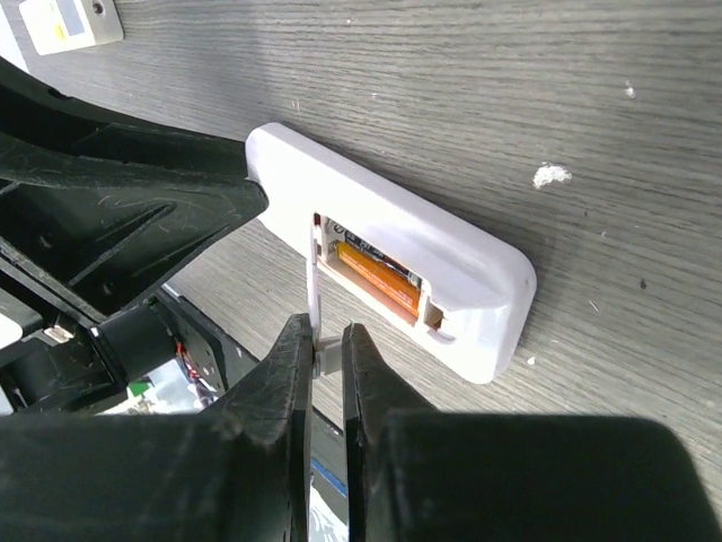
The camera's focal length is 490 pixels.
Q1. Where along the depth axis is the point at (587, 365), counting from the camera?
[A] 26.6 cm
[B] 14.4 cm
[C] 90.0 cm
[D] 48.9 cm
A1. B

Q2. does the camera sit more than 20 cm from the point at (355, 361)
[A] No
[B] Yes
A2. A

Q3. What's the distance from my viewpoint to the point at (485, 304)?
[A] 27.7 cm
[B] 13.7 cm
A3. B

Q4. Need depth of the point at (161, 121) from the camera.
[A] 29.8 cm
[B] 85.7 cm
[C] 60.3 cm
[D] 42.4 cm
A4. A

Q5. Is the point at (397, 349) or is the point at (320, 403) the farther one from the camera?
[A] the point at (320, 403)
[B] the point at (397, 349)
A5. B

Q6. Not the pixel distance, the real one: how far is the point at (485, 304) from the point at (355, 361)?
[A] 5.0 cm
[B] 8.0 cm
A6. A

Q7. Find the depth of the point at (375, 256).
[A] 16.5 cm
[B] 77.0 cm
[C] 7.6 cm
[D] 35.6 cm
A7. A

